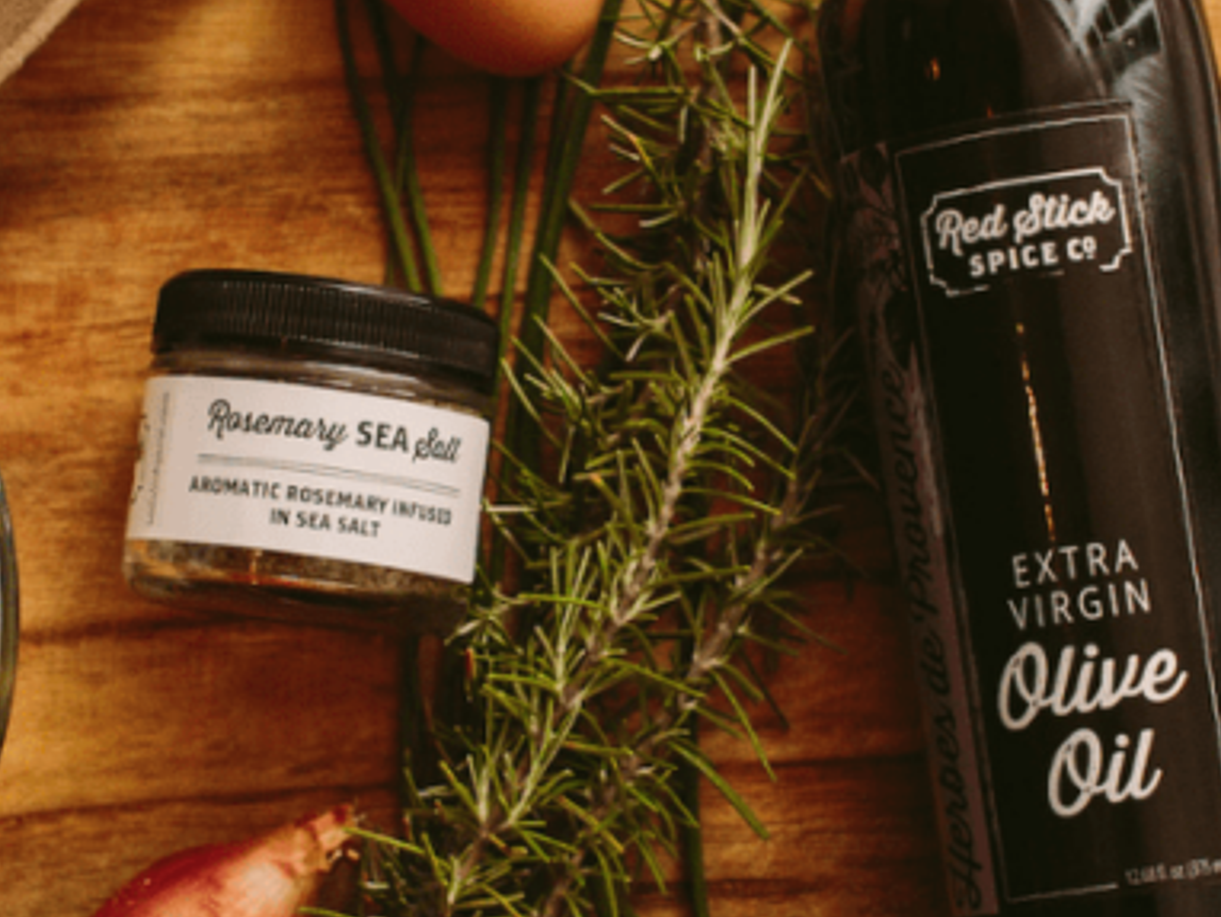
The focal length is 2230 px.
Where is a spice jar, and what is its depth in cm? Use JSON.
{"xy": [311, 452], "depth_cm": 34.9}
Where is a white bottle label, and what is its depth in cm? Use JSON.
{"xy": [311, 474], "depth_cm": 34.9}
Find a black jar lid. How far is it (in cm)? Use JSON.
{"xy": [327, 324], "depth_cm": 35.0}
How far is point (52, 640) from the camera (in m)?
0.40
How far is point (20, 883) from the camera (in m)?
0.40
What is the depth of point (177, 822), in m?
0.40
